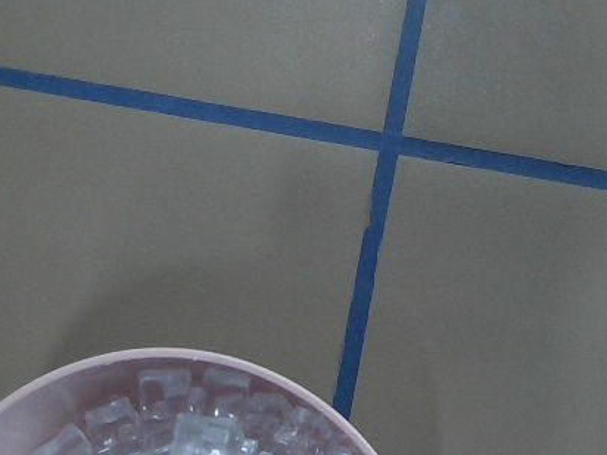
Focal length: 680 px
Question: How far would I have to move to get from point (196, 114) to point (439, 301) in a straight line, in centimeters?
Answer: Estimated: 16.0 centimeters.

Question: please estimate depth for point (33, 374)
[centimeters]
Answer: That's 36.0 centimeters.

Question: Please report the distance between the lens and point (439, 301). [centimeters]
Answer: Roughly 34.2 centimeters.

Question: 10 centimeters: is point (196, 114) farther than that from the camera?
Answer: Yep

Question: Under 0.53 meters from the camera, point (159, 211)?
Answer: Yep

